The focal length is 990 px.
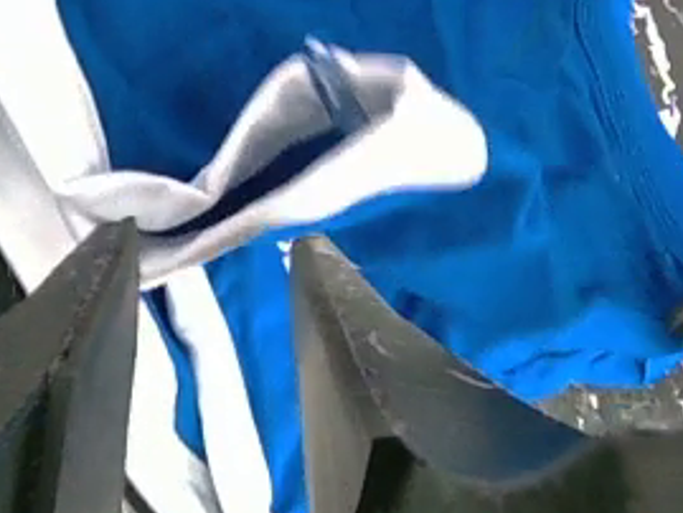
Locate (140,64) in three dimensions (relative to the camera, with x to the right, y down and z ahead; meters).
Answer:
(-0.038, -0.036, 0.181)

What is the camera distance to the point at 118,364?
4.48 inches

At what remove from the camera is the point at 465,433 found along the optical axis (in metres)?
0.079

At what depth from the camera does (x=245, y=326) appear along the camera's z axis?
20.1 cm

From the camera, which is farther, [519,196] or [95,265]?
[519,196]

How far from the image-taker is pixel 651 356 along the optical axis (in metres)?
0.233

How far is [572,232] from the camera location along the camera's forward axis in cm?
22.2

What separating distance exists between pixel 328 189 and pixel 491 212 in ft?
0.229

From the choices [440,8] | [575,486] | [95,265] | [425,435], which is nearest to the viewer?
[575,486]

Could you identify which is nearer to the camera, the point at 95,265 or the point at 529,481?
the point at 529,481

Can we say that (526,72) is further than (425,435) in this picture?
Yes

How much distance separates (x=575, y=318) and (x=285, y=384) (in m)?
0.062

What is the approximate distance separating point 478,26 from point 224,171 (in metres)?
0.080

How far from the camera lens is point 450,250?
0.685ft

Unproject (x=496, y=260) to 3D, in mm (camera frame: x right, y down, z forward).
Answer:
(32, 0, 211)

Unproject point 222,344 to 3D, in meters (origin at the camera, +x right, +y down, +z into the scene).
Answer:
(-0.024, 0.017, 0.197)

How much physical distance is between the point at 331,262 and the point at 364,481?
5.9cm

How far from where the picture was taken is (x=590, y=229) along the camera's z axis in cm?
22.5

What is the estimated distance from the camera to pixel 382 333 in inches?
4.10

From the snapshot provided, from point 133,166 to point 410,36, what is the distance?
0.217 feet

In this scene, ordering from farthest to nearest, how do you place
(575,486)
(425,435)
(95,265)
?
(95,265) > (425,435) > (575,486)

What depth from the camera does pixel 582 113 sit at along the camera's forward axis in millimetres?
228

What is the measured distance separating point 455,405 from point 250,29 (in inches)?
4.76
